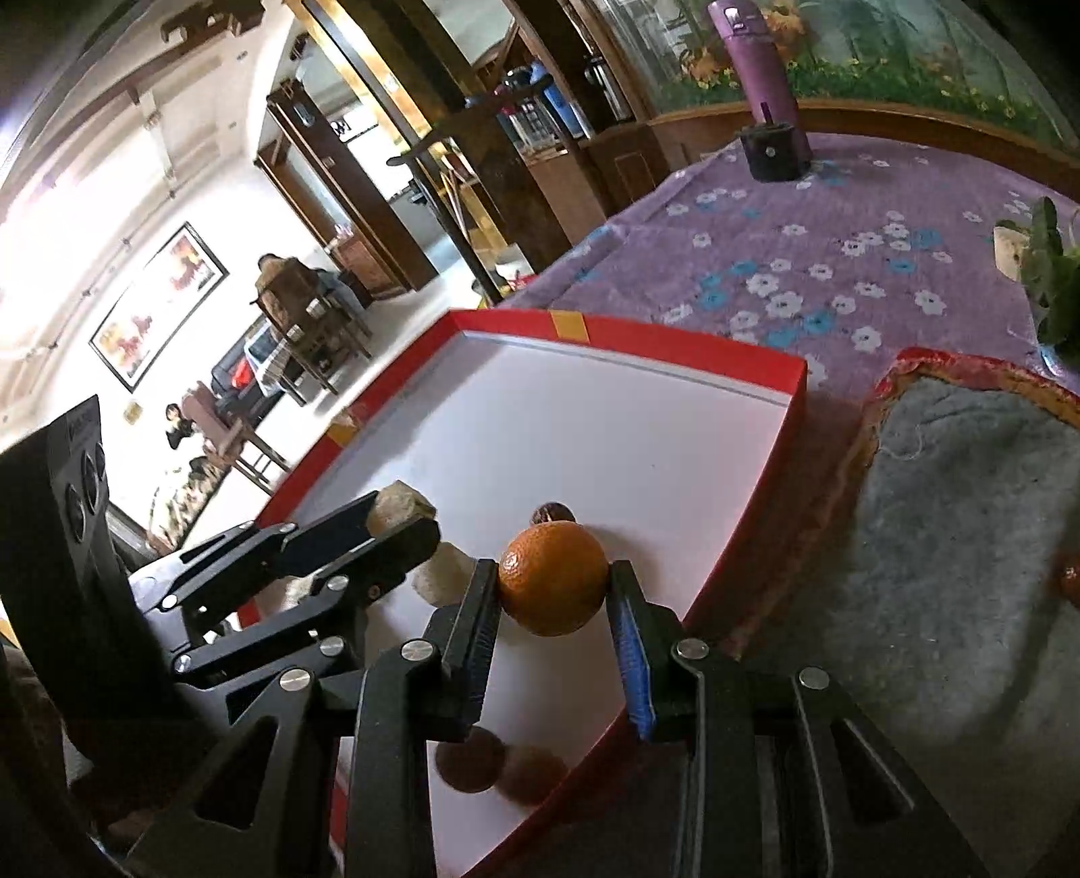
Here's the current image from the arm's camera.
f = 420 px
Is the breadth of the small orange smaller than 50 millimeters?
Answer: Yes
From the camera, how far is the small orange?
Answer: The range from the camera to the small orange is 104 millimeters.
